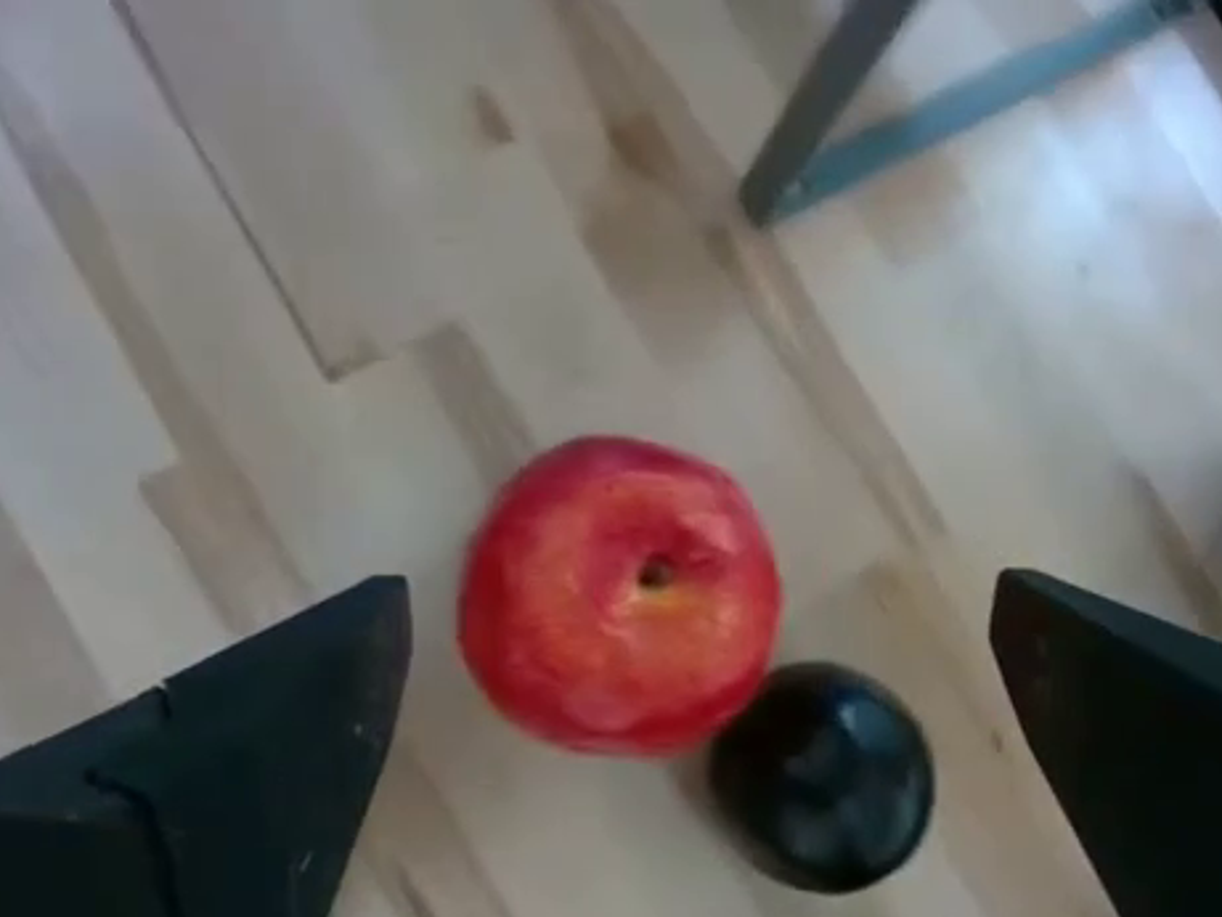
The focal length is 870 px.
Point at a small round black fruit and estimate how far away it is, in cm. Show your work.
Pixel: (823, 777)
Edges: (759, 863), (896, 698)
Apparent size = √((896 - 759)² + (863 - 698)²) = 214 px
Physical size ≈ 5.4 cm
Distance = focal length × physical size / apparent size = 870 × 5.4 / 214 = 22.0 cm
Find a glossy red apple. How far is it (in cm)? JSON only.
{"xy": [618, 594], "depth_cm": 18.5}
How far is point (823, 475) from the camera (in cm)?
27.1
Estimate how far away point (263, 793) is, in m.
0.07
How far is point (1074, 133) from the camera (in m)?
0.31
